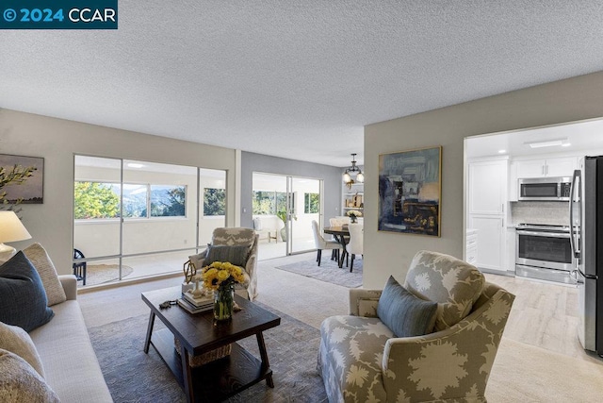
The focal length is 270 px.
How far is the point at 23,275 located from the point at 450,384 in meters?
2.81

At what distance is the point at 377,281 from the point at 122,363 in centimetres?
300

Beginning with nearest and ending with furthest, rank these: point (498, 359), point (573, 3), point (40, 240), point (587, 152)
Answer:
1. point (573, 3)
2. point (498, 359)
3. point (40, 240)
4. point (587, 152)

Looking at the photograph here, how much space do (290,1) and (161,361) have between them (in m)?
2.76

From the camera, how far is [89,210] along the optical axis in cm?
413

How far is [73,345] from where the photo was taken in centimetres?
162

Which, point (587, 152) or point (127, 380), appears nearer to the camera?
point (127, 380)

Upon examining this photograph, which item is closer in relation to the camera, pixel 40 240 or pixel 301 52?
pixel 301 52

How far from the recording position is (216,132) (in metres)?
4.43

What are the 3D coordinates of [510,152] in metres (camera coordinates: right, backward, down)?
(3.74, -4.88, -0.88)

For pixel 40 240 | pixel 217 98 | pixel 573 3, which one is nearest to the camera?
pixel 573 3

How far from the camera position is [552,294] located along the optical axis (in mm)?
4004

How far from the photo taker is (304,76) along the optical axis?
2.47m

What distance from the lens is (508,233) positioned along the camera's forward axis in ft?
16.7

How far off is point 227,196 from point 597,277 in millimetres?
5368

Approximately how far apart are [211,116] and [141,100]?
816mm

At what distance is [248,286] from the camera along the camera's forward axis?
130 inches

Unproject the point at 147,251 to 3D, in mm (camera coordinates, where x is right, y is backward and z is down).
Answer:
(-2679, -4734, 869)

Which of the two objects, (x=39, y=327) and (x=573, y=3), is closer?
(x=573, y=3)

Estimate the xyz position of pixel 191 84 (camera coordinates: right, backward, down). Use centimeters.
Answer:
(-106, -263, -113)

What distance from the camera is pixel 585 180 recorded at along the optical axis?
255cm

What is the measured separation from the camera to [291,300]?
12.2ft

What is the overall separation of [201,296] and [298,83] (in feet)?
6.86
